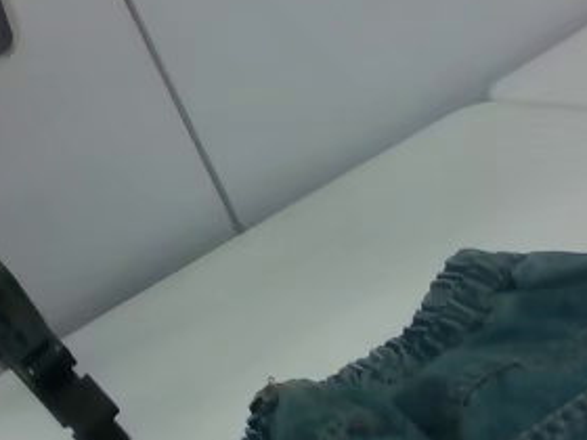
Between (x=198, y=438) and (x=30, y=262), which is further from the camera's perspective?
(x=30, y=262)

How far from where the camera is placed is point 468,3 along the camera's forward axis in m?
0.916

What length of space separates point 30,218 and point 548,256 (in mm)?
379

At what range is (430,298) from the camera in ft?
1.944

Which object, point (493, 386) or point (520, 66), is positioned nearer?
point (493, 386)

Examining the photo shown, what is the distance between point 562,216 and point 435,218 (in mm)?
97

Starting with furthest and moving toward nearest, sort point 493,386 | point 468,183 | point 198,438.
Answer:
1. point 468,183
2. point 198,438
3. point 493,386

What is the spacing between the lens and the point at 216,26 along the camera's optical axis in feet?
2.771

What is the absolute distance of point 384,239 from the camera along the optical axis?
0.759 meters

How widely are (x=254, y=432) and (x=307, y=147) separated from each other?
0.379 metres

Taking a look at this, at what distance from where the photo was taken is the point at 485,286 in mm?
581

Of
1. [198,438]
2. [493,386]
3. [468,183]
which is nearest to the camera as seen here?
[493,386]

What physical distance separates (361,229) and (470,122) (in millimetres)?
146

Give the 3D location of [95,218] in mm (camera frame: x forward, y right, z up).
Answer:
(841, -132, 1)

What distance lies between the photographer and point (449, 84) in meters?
0.927

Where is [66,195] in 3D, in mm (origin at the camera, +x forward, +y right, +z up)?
(829, -149, 16)

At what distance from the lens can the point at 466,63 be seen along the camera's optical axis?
928 mm

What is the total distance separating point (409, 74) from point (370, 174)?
8.2 cm

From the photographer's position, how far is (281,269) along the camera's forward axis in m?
0.788

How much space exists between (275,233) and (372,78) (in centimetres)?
13.3

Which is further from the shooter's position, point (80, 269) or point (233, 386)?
point (80, 269)

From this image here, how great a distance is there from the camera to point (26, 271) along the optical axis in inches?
32.70

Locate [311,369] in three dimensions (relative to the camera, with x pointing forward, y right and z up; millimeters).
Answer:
(636, 9, -76)
